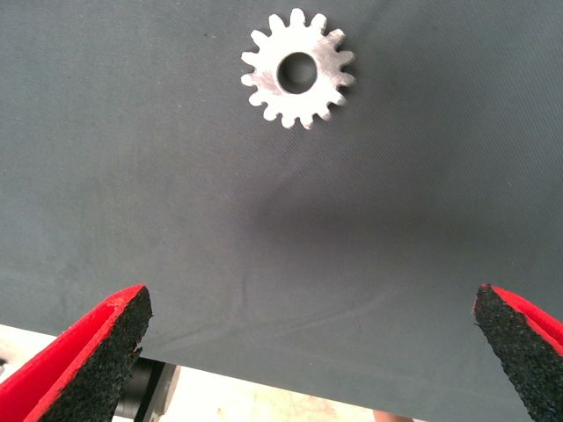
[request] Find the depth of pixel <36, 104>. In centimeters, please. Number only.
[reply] 16.2
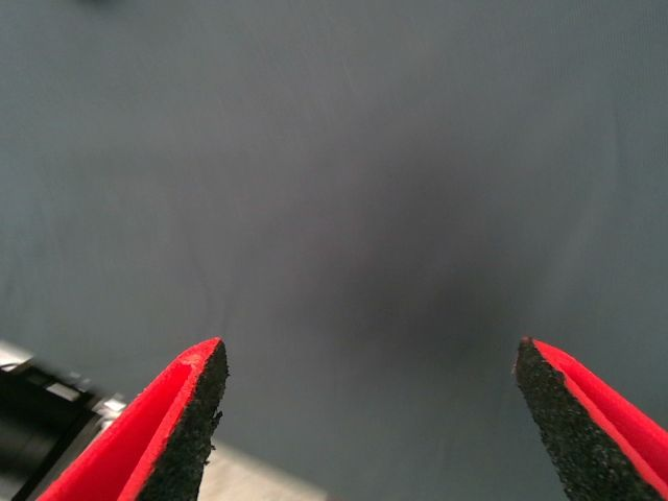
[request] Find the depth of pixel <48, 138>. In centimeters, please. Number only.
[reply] 20.1
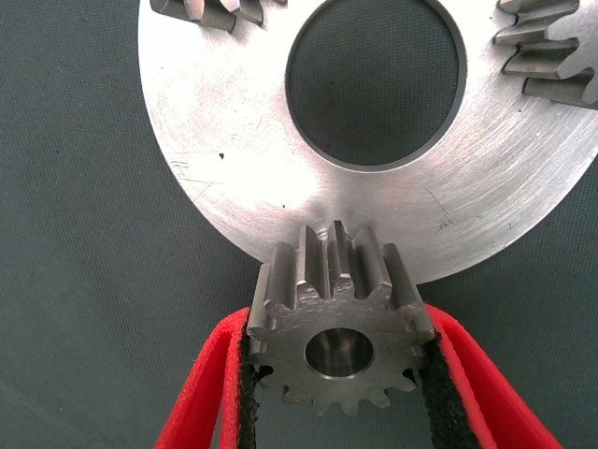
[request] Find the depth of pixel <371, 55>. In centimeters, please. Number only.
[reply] 10.2
